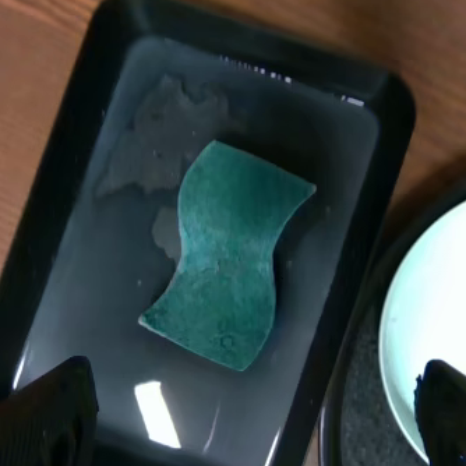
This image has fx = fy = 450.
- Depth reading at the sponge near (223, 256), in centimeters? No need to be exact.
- 25 cm
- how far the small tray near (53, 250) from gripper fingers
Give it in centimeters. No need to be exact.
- 22 cm
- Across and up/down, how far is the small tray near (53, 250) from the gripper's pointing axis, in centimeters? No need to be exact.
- left: 12 cm; down: 7 cm
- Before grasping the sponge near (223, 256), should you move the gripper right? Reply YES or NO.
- NO
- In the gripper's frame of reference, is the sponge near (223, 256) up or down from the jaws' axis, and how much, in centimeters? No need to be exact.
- down: 6 cm
